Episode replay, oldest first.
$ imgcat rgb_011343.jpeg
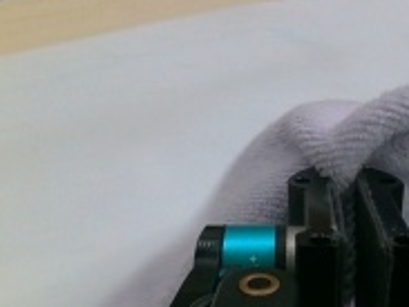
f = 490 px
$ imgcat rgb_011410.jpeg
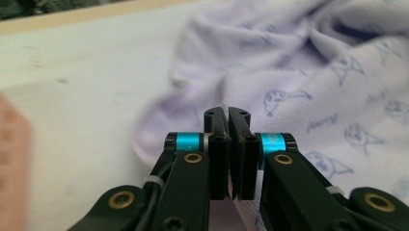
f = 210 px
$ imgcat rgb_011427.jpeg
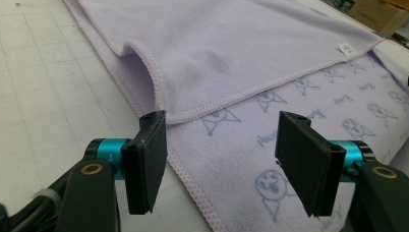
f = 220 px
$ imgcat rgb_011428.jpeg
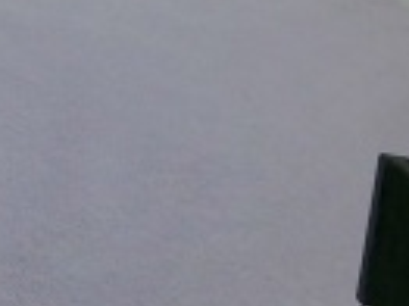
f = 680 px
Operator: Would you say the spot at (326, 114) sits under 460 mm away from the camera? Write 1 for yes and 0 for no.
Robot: 1
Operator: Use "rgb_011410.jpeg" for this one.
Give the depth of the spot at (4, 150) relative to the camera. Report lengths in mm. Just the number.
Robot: 120
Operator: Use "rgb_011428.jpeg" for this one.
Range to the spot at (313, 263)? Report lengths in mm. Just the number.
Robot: 219
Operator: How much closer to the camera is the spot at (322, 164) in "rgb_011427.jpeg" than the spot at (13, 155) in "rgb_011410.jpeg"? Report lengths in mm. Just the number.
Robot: 57
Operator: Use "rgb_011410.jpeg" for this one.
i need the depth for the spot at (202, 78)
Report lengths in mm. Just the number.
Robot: 184
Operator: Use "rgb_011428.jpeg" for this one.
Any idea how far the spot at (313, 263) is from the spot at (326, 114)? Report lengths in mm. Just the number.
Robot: 95
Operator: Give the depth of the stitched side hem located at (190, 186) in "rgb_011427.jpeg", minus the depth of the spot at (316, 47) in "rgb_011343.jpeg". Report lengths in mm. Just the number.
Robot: -177
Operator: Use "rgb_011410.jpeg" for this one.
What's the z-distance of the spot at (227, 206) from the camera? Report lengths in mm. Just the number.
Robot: 124
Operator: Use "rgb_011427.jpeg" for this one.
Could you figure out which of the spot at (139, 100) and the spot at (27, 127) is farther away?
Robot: spot at (139, 100)
